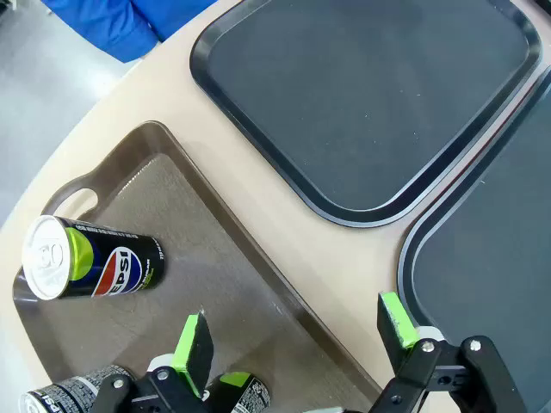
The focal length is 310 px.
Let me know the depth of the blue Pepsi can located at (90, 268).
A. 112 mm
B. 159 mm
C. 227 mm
B

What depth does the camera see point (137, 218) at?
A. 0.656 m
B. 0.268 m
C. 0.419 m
B

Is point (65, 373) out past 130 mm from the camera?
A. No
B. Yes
B

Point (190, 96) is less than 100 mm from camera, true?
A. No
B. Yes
A

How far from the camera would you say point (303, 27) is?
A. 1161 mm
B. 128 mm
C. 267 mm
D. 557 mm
C

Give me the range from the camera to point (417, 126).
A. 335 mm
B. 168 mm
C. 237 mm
C

